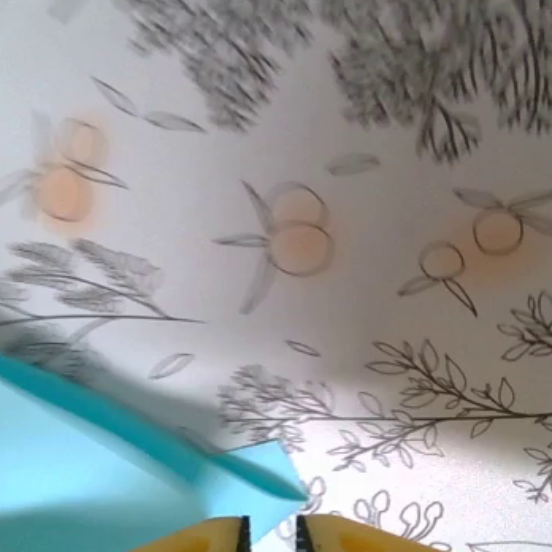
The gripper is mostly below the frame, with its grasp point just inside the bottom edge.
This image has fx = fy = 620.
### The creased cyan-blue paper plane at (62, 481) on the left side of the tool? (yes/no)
yes

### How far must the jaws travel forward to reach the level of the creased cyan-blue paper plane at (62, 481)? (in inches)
1.4 inches

